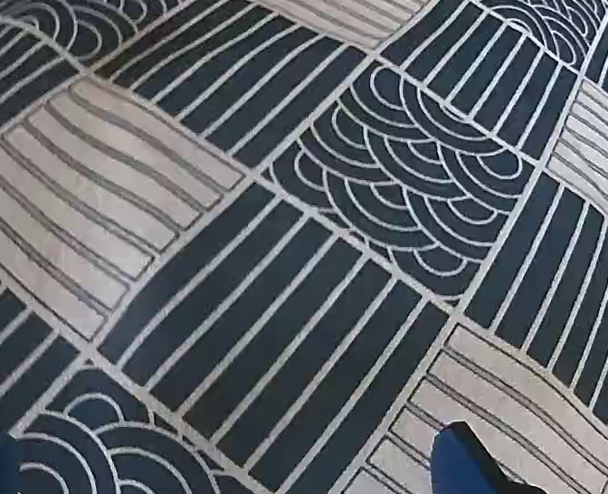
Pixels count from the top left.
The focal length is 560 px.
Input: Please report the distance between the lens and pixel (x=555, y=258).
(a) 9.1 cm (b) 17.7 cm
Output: (b)
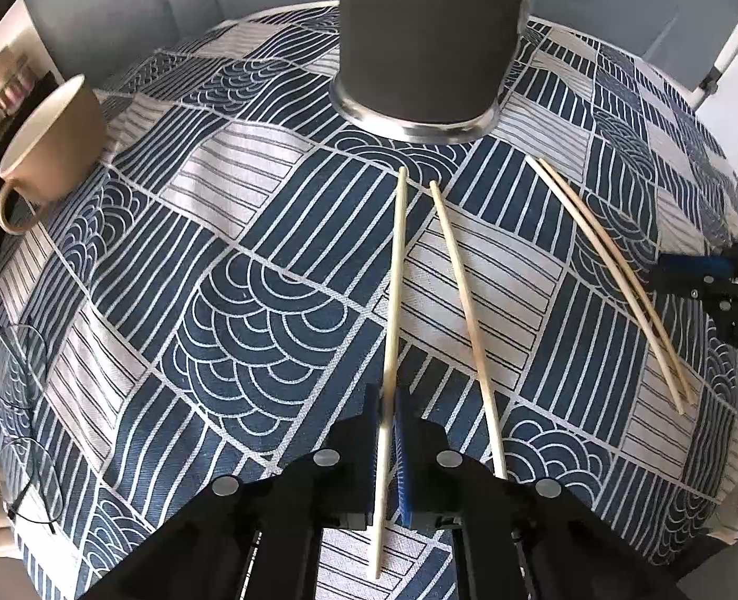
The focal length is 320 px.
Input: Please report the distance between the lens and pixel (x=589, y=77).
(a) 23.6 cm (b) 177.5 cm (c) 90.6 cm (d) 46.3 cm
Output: (a)
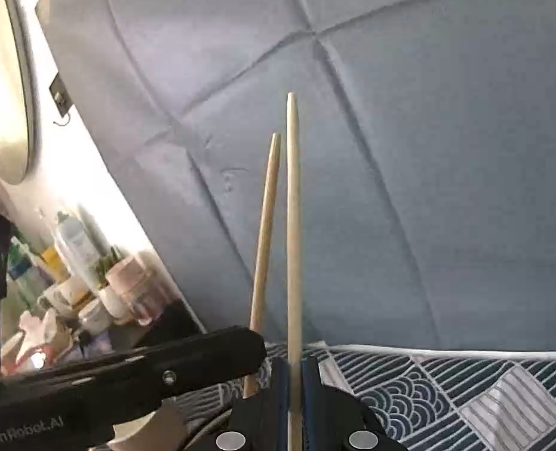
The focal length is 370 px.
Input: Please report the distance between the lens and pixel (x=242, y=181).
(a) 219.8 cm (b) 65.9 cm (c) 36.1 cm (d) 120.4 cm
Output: (c)
